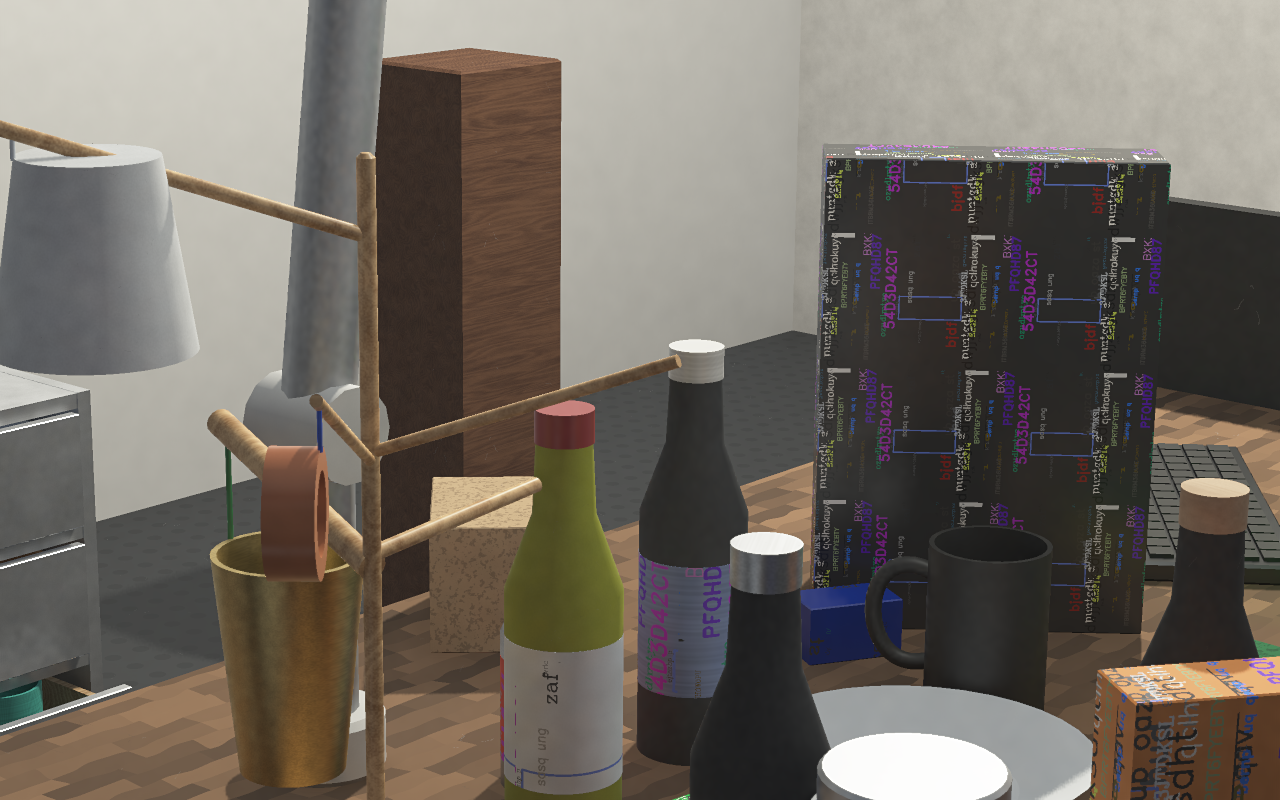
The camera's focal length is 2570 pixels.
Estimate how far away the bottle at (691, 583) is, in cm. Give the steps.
Real span ≈ 23.6 cm
Endpoints: (689, 765), (696, 340)
Span in the image = √((696 - 689)² + (765 - 340)²) = 425 px
Depth = focal length × real span / span in the image = 2570 × 23.6 / 425 = 142.7 cm
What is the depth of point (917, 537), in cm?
162.2
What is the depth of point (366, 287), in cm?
108.1
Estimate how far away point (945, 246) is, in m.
1.57
